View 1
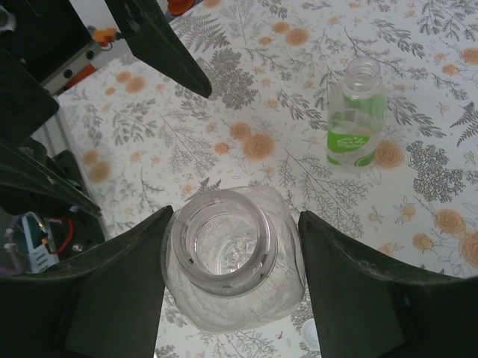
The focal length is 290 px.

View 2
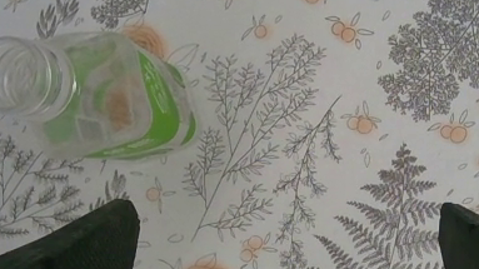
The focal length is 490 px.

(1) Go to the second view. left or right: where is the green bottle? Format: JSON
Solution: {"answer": "left"}
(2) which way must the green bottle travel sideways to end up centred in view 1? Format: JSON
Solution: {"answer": "left"}
